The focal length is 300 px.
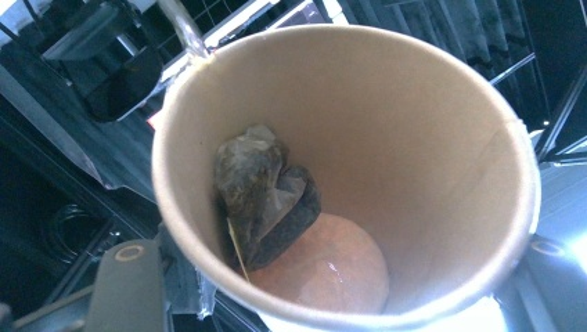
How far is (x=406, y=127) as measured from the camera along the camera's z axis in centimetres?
10.1

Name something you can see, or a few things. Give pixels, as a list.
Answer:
- little pale liquid [326,267]
- cup [346,172]

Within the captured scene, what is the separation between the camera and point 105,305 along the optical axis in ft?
0.18

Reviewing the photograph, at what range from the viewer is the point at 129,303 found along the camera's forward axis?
54 mm
